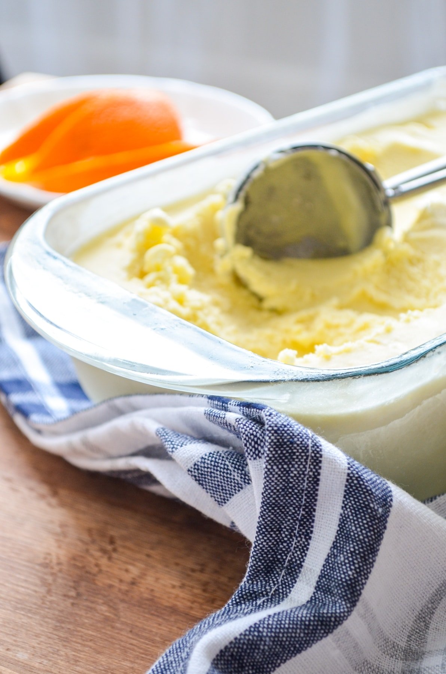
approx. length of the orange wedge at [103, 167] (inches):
3.0
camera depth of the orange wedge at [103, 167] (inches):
18.4
